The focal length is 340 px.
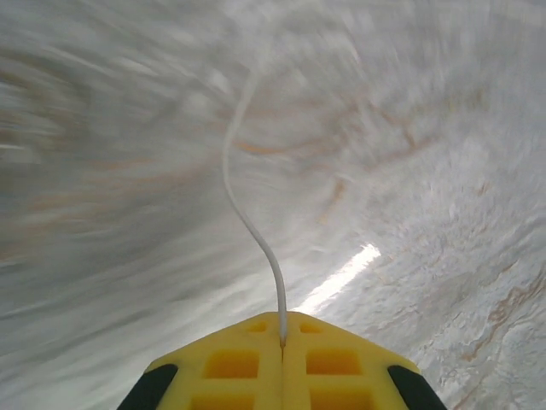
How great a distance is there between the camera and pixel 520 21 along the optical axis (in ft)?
0.622

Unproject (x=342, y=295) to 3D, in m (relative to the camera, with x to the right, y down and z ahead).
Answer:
(0.030, 0.042, 0.154)

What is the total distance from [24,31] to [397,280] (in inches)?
7.25

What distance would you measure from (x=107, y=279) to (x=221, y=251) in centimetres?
4.4

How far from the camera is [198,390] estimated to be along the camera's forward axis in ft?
0.192

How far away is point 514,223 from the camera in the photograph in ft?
0.613

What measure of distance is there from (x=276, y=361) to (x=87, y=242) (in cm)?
9.3

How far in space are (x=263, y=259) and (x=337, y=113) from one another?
75 millimetres

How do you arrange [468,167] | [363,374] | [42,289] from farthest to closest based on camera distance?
[468,167], [42,289], [363,374]

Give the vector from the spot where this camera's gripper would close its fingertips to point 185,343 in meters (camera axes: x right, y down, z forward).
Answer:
(-0.038, 0.020, 0.040)

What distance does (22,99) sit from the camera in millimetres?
118

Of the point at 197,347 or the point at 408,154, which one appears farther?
the point at 408,154

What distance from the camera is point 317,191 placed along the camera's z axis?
0.151 metres

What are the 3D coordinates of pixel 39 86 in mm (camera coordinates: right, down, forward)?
(-86, -43, 119)

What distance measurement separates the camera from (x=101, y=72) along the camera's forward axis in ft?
0.411

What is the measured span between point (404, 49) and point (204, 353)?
16.6 cm

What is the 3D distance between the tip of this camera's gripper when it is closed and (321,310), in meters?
0.062

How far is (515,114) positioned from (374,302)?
135mm

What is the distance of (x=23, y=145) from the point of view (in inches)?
4.63

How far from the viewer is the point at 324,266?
5.98 inches

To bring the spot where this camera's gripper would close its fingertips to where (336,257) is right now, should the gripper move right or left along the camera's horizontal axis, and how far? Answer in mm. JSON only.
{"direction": "right", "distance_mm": 26}

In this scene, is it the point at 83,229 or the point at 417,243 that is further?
the point at 417,243

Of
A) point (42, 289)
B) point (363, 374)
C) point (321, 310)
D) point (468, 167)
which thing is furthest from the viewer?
point (468, 167)

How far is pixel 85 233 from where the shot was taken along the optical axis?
0.404ft

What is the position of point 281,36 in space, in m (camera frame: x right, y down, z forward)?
(0.002, -0.075, 0.147)

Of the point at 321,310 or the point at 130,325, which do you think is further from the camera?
the point at 321,310

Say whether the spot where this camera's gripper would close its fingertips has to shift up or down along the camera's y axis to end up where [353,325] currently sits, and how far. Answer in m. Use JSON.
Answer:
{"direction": "down", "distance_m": 0.021}
